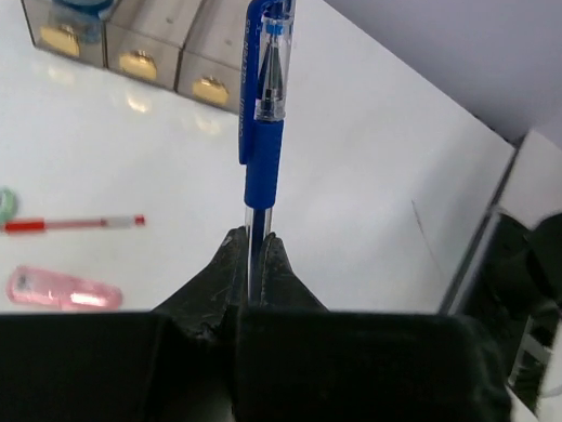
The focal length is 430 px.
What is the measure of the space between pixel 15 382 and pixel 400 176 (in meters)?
0.522

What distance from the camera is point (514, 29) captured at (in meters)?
0.562

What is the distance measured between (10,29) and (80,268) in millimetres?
287

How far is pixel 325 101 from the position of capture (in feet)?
1.780

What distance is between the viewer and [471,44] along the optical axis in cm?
60.3

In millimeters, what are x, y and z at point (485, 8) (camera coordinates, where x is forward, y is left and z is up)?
(562, -275, 273)

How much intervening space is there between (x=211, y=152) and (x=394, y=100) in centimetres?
28.1

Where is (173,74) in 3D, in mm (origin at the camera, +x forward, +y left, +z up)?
(444, 114, 145)

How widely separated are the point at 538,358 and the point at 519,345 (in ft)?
0.093

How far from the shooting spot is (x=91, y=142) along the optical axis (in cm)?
41.5

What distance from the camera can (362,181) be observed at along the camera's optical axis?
50.2 centimetres

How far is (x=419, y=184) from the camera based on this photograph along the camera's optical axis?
528 mm

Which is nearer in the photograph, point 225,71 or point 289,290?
point 289,290

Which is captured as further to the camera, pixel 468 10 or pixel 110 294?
pixel 468 10

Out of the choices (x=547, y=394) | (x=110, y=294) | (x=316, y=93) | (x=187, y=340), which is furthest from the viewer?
(x=316, y=93)

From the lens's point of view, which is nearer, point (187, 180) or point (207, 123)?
point (187, 180)

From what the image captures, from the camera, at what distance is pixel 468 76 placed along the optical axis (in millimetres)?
636

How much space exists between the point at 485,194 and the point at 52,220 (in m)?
0.506

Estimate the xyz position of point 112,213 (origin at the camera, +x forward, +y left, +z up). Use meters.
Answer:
(0.389, 0.156, -0.002)

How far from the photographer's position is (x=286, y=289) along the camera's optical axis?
0.094 meters

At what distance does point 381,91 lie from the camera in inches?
23.05

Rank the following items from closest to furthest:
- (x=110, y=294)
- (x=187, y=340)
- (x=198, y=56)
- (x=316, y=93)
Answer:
1. (x=187, y=340)
2. (x=110, y=294)
3. (x=198, y=56)
4. (x=316, y=93)

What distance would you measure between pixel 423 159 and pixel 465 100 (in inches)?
7.34
